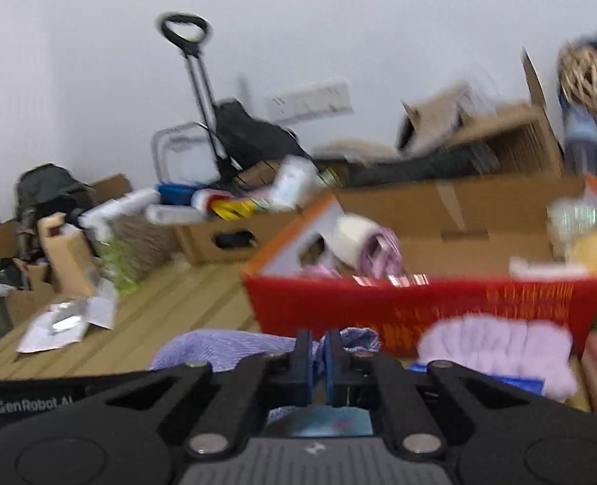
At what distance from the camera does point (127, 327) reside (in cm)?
40.5

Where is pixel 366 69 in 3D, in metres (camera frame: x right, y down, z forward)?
(0.178, -0.472, 0.896)

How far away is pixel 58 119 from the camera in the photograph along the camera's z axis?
1.429 meters

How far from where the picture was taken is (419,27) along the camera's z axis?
2.584 ft

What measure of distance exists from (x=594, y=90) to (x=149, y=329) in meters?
0.931

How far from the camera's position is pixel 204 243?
529mm

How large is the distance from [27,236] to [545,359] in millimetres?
1505

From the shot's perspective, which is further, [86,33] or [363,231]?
[86,33]

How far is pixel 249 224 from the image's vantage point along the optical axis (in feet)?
1.578

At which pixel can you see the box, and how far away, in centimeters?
(463,305), 21.0 centimeters

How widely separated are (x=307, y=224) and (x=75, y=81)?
154.8 centimetres

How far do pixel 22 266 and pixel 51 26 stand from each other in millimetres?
1180

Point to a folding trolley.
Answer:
(203, 103)

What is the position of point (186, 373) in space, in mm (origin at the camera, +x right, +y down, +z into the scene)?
(-29, 33, 86)

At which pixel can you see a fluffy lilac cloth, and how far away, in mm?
(495, 350), 179 mm

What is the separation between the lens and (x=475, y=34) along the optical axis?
0.736 m

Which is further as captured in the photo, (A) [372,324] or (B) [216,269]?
(B) [216,269]

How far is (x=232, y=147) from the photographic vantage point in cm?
87.5

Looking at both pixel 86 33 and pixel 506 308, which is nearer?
pixel 506 308

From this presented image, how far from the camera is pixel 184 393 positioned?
2.95 inches
